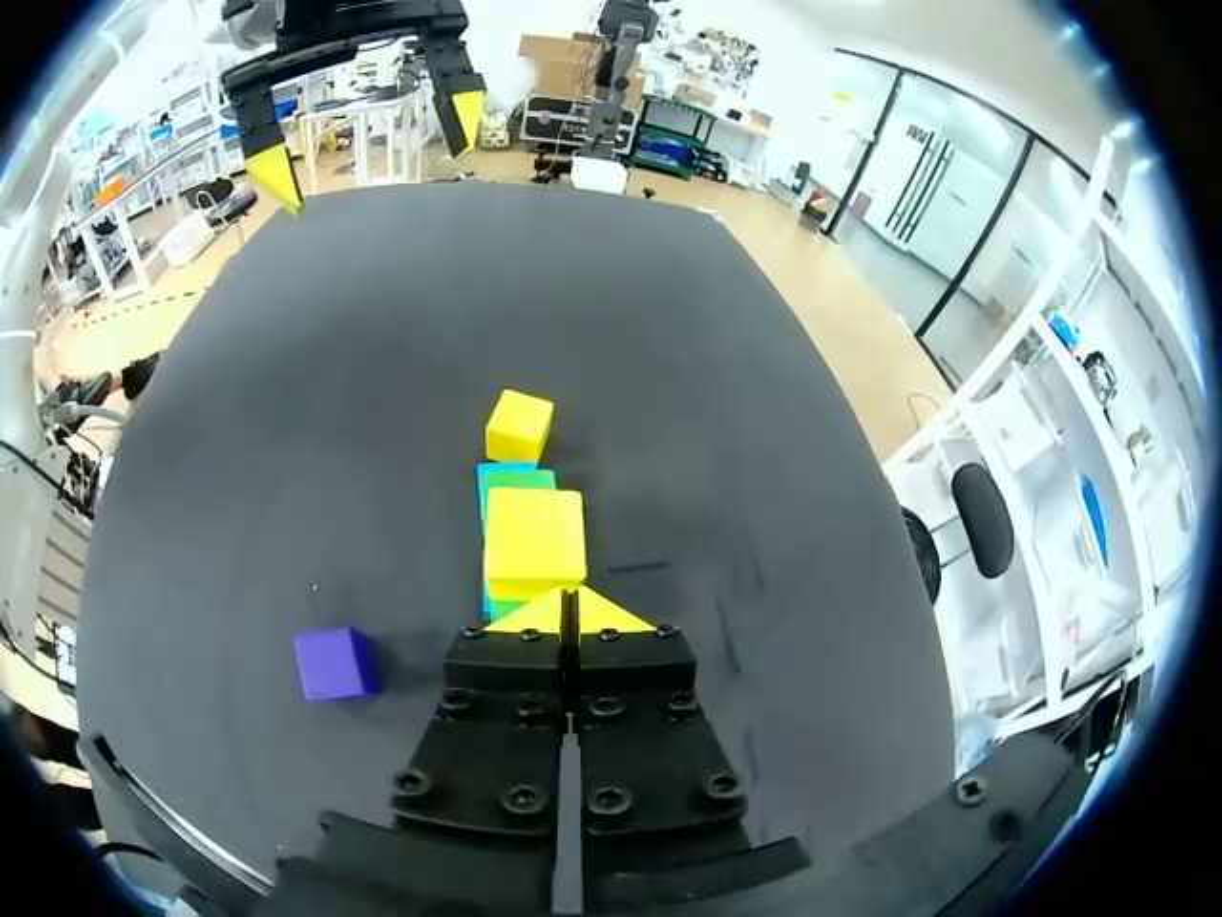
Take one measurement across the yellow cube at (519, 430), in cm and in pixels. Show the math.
True size ≈ 3.2 cm
Opposite edges: (489, 421), (546, 438)
Size in pixels = √((546 - 489)² + (438 - 421)²) = 59 px
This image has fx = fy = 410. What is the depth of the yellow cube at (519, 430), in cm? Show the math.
Distance from the camera = focal length × true size / size in pixels = 410 × 3.2 / 59 = 22.2 cm
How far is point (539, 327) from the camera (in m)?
0.306
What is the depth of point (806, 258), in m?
2.502
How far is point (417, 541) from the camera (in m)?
0.195
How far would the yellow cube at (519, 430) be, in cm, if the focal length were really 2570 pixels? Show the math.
Distance from the camera = focal length × true size / size in pixels = 2570 × 3.2 / 59 = 139.4 cm
